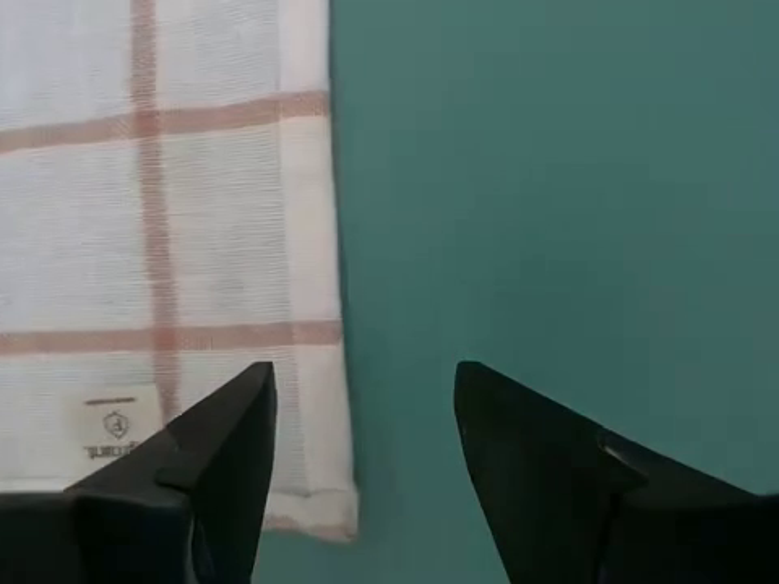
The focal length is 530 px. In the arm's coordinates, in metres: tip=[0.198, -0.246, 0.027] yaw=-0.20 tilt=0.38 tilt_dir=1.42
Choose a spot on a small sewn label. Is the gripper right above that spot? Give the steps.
Small sewn label: at (119, 433)
Where the gripper would land: (356, 372)
Gap right in the picture: about -0.068 m
Gap up in the picture: about -0.018 m
Picture right, in the arm's axes = (cos(yaw), sin(yaw)) = (cos(-0.20), sin(-0.20)) = (0.980, -0.199)
Picture up, in the arm's axes = (-sin(yaw), cos(yaw)) = (0.199, 0.980)
Move = gap right * picture right + gap up * picture up = -0.068 * (0.980, -0.199) + (-0.018) * (0.199, 0.980) = (-0.070, -0.004) m
Goal = tip + move = (0.198, -0.246) + (-0.070, -0.004) = (0.128, -0.250) m
Length of the move = sqrt((-0.070)^2 + (-0.004)^2) = 0.070 m
Lined up (within 0.02 m)? 0.070 >= 0.02, so no
